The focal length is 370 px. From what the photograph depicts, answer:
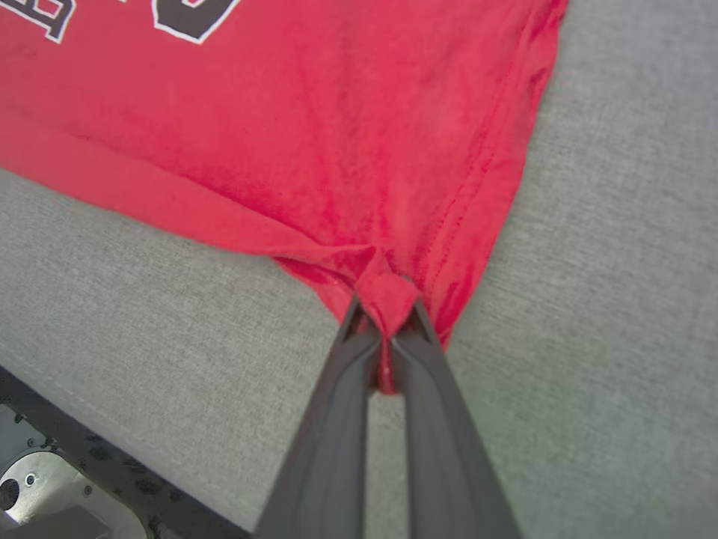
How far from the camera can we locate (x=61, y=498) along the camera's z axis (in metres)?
0.337

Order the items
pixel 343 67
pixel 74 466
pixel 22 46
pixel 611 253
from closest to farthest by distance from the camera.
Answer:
pixel 611 253, pixel 343 67, pixel 22 46, pixel 74 466

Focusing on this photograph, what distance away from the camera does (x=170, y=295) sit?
149 mm

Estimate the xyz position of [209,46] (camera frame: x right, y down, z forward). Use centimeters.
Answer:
(-6.8, -10.1, 16.7)

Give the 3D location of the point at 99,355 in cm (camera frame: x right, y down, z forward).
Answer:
(-10.7, 3.6, 15.5)

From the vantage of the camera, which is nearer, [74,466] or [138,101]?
[138,101]

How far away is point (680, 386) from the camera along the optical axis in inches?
4.50

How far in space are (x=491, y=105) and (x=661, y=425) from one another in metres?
0.129

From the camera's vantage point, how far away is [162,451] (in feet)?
0.482

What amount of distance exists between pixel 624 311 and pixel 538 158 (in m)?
0.064

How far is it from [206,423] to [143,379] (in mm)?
32

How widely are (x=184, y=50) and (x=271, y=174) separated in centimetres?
7.8

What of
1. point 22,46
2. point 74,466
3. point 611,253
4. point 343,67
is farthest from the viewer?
point 74,466

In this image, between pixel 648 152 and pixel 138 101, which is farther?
pixel 138 101

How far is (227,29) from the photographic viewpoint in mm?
167

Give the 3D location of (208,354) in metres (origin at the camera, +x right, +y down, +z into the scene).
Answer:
(-0.058, 0.033, 0.144)

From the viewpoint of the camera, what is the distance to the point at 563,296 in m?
0.125

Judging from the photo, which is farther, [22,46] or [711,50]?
[22,46]

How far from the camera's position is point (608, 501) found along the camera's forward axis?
0.111 m

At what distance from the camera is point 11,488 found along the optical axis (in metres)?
0.346

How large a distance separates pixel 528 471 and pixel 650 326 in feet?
0.212

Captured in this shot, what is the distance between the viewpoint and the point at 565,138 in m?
0.136
